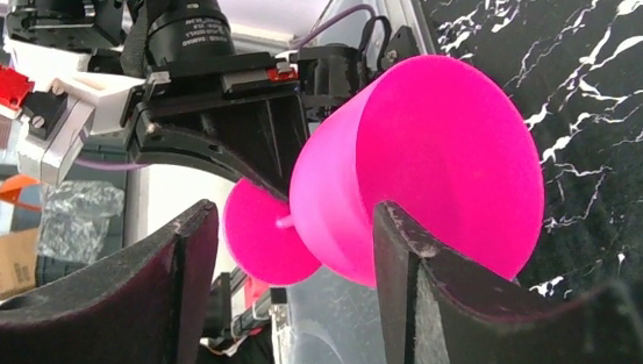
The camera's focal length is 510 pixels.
Operator: Depth comparison between the spot at (15, 43) and the spot at (42, 297): which is farther? Reply in plain English.
Robot: Of the spot at (15, 43) and the spot at (42, 297), the camera is farther from the spot at (15, 43).
Operator: What is the true 3D distance from the spot at (197, 299) to the spot at (407, 23)? Report lengths in cm. Reply in plain English.
Robot: The spot at (197, 299) and the spot at (407, 23) sit about 55.9 cm from each other.
Operator: the spot at (574, 183) vs the spot at (394, 290), which is further away
Reply in plain English.
Robot: Comparing the spot at (394, 290) and the spot at (574, 183), the more distant object is the spot at (574, 183).
Operator: So how far away from us is the spot at (407, 23) in this picture? Report lengths in cm. Reply in plain English.
Robot: From the look of it, the spot at (407, 23) is 61.3 cm from the camera.
Operator: Work out how far the spot at (392, 163) is from the camera's viewpoint. Report lengths in cm. Reply in plain English.
Robot: From the lens, the spot at (392, 163) is about 17.4 cm away.
Operator: Estimate the camera's range to the spot at (197, 299). Report lengths in cm. Reply in plain English.
Robot: The estimated depth of the spot at (197, 299) from the camera is 11.8 cm.
Operator: I need the actual distance from the spot at (15, 43) to the spot at (392, 163), not the on-screen one. Report lengths in cm. Reply in plain English.
Robot: The spot at (15, 43) and the spot at (392, 163) are 27.6 cm apart.
